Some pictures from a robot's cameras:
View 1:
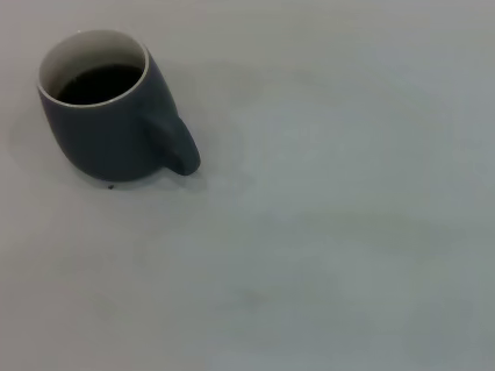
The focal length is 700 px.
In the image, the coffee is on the left.
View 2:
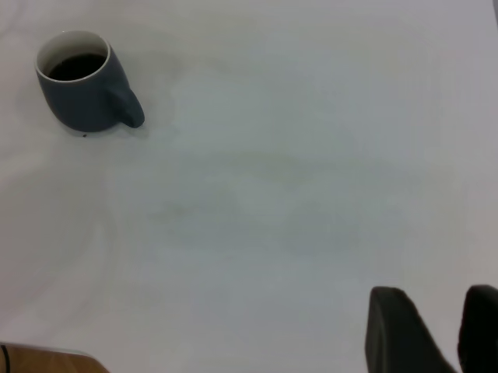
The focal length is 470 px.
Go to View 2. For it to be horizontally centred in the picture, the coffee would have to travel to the right.
